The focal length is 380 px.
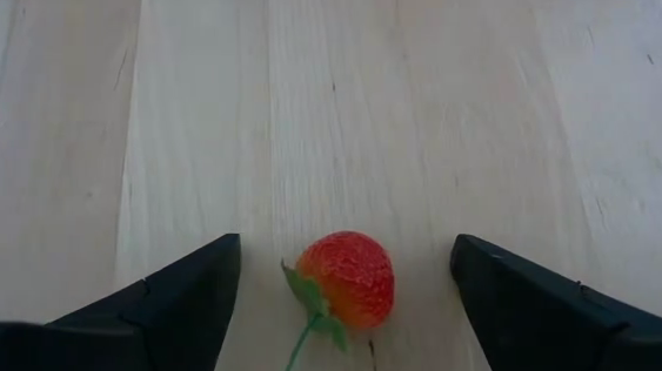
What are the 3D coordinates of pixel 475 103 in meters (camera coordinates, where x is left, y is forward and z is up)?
(-0.045, 0.121, 0.026)

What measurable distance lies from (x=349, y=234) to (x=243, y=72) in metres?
0.064

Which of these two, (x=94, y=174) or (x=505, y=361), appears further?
(x=94, y=174)

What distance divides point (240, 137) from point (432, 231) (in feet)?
0.210

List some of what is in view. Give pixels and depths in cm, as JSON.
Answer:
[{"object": "small red strawberry", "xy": [345, 278], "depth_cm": 9.4}]

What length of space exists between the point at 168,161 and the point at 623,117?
0.141 m

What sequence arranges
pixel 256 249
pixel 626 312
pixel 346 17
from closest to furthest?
pixel 626 312 → pixel 256 249 → pixel 346 17

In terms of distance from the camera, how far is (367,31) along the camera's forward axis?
0.128m

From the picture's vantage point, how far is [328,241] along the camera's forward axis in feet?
0.325

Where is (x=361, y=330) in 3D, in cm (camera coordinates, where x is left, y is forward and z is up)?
(-0.8, 10.3, -3.9)

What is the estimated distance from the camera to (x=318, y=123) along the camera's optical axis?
0.119 metres

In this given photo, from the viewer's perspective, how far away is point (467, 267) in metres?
0.098

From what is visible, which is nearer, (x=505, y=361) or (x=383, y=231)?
(x=505, y=361)

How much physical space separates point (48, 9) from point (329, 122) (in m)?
0.109

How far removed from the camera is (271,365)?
0.100 m

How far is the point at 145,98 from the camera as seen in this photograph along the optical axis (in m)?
0.120

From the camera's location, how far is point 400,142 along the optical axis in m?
0.117

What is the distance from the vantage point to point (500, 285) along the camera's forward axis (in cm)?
8.4
